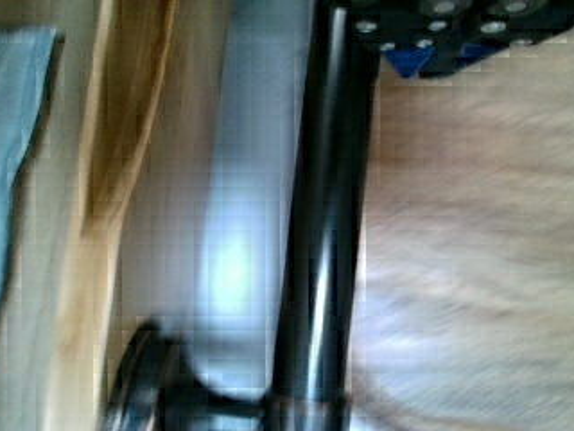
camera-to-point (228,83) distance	9.2 in
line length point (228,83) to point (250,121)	0.7 in
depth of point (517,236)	8.8 in
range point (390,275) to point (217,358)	3.1 in
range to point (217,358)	9.0 in
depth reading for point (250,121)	9.2 in
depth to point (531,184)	8.9 in
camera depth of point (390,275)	8.9 in
